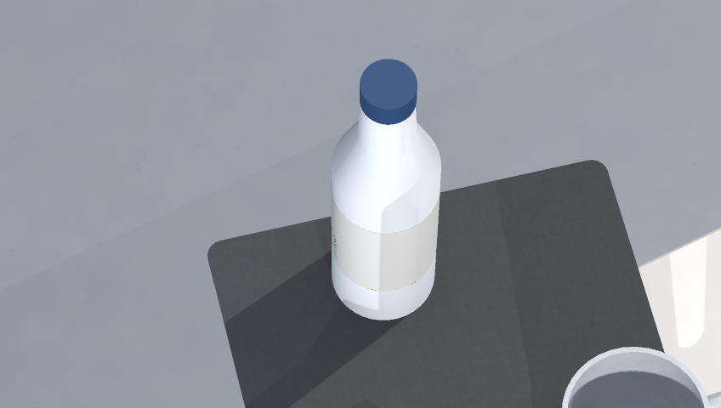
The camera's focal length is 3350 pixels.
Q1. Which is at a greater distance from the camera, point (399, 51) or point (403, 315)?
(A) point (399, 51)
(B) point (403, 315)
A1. (A) point (399, 51)

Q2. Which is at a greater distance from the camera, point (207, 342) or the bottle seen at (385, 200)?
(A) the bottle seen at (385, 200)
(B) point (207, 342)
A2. (B) point (207, 342)

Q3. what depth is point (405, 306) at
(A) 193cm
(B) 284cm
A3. (A) 193cm

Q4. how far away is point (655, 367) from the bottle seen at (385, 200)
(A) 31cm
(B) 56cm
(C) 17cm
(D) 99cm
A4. (C) 17cm

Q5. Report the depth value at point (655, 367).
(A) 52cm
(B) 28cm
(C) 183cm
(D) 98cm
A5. (C) 183cm

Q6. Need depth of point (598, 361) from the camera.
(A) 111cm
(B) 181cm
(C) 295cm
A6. (B) 181cm

